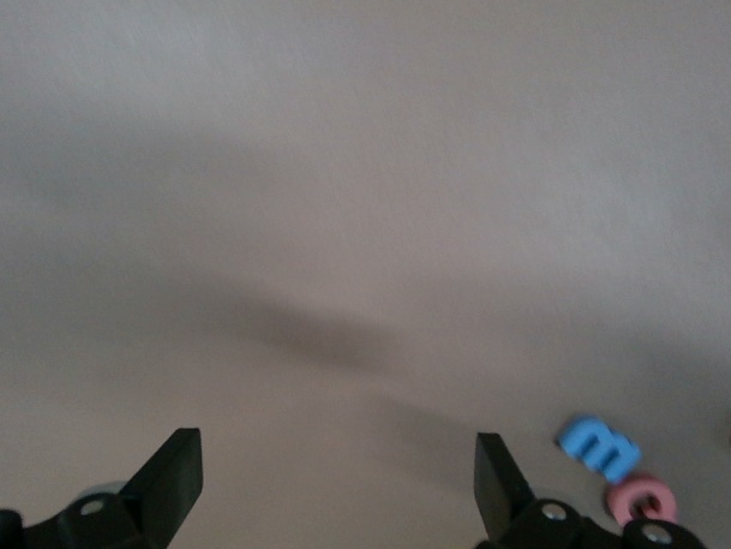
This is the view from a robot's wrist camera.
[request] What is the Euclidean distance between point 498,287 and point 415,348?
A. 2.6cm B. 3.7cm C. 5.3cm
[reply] C.
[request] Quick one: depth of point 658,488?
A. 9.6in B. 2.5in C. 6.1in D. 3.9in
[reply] A.
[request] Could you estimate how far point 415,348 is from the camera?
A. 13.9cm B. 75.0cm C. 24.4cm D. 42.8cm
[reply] C.
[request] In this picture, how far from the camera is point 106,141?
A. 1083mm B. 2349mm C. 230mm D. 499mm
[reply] C.
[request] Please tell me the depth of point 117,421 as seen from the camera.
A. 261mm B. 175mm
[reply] A.
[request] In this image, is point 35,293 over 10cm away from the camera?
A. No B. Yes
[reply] B.
